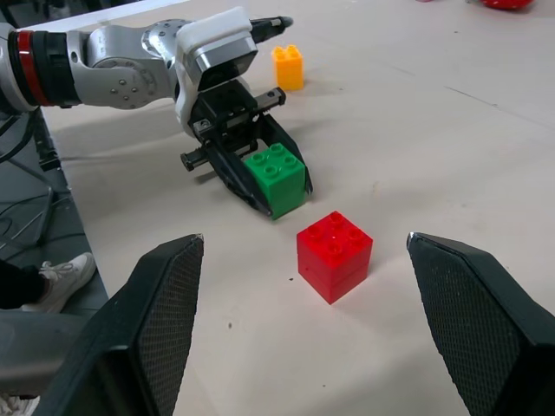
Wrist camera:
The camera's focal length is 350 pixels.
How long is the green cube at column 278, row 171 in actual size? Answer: About 4.7 cm
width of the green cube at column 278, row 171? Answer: About 3.3 cm
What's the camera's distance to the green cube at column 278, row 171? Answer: About 23.1 cm
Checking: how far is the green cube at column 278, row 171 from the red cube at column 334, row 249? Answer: About 7.3 cm
